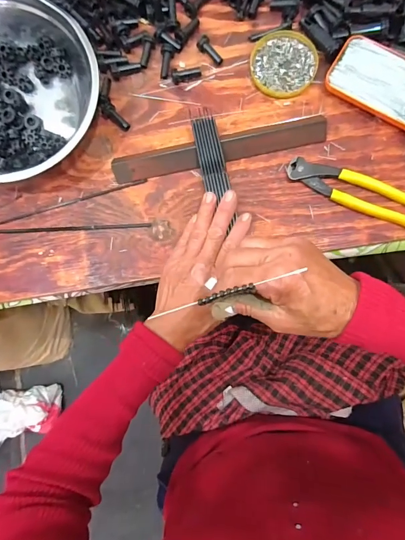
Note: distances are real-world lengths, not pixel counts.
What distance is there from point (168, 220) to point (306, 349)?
0.939 feet

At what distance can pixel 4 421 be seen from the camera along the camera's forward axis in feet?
3.531

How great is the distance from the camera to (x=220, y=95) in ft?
1.502

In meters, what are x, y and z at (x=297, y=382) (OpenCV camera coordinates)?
(0.137, 0.159, 0.483)

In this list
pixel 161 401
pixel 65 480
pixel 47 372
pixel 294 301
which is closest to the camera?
pixel 294 301

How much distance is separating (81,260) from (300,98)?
0.343 m

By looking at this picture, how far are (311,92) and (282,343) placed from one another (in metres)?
0.377

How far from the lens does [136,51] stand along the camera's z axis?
1.567ft

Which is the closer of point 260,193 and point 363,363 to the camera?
point 260,193

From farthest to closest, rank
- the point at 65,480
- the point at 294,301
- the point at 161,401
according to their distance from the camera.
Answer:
1. the point at 161,401
2. the point at 65,480
3. the point at 294,301

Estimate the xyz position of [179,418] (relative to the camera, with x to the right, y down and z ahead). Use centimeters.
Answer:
(-3.3, 23.5, 55.0)

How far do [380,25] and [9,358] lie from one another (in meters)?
1.123

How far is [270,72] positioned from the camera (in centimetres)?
45.1

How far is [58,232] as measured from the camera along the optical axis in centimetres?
46.0

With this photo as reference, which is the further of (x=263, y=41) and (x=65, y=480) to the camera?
(x=263, y=41)

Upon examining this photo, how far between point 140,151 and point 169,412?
1.304ft

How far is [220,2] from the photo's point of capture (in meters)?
0.480

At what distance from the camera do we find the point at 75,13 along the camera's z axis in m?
0.477

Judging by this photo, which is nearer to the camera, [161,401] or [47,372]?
[161,401]

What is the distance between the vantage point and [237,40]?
465 millimetres

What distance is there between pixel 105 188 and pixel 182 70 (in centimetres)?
18.1

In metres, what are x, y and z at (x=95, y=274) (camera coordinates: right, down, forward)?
(-0.131, 0.006, 0.448)

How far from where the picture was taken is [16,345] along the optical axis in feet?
3.359
